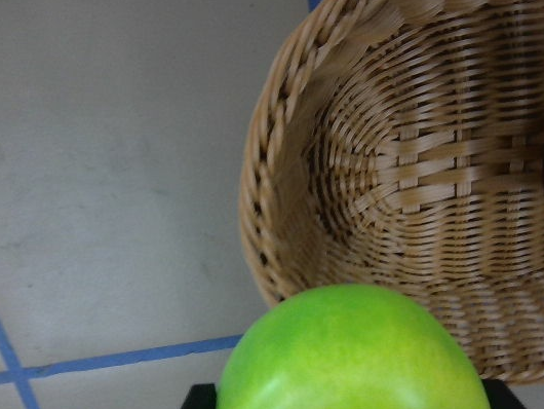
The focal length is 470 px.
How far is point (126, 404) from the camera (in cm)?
34.6
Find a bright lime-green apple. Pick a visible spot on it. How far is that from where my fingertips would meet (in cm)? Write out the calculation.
Where the fingertips would meet: pixel (345, 400), depth ≈ 16.0 cm
Bright lime-green apple: pixel (346, 379), depth ≈ 13.3 cm
Forward = object depth - fingertip depth = 13.3 - 16.0 = -2.7 cm
Right of the fingertips ≈ -0.1 cm
Down from the fingertips ≈ -1.6 cm
Distance = √(forward² + right² + down²) = √((-2.7)² + (-0.1)² + (-1.6)²) = 3.1 cm
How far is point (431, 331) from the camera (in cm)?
14.7
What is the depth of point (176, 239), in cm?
30.0
